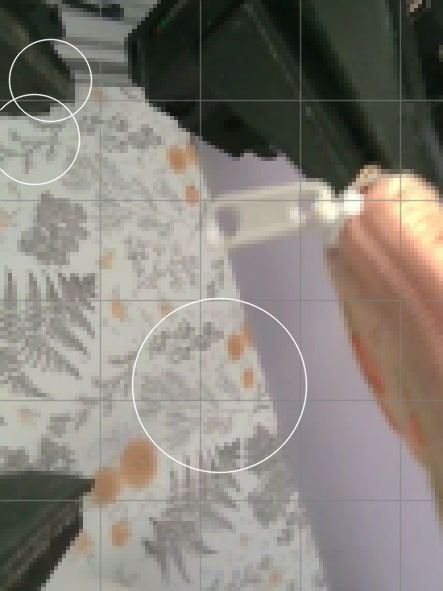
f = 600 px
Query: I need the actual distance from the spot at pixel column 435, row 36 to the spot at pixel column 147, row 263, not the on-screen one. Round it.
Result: About 44 centimetres.
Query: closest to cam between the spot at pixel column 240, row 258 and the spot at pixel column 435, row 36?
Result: The spot at pixel column 435, row 36.
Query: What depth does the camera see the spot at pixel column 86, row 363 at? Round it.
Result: About 49 centimetres.
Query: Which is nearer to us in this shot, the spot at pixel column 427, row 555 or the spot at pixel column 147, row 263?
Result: The spot at pixel column 147, row 263.
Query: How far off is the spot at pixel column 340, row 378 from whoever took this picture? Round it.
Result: About 68 centimetres.
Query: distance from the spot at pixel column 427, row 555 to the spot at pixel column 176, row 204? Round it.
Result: About 49 centimetres.
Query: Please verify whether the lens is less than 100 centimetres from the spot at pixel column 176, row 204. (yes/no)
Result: Yes.
